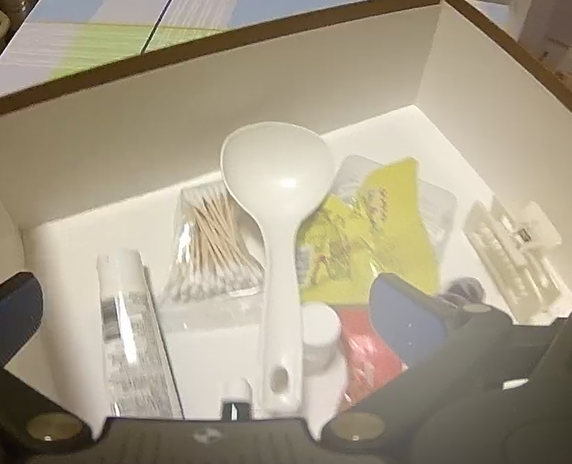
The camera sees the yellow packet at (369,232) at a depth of 0.287 m.
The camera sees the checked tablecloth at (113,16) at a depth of 0.494 m.
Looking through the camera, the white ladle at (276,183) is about 0.326 m away.
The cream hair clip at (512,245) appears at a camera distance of 0.330 m.
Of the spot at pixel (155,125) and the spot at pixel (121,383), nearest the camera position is the spot at pixel (121,383).
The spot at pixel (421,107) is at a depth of 0.430 m.
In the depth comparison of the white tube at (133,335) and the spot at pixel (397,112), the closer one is the white tube at (133,335).
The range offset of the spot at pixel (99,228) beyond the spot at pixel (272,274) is 0.060 m.
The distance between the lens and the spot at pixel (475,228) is 0.344 m.
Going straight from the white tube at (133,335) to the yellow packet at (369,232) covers 0.142 m.
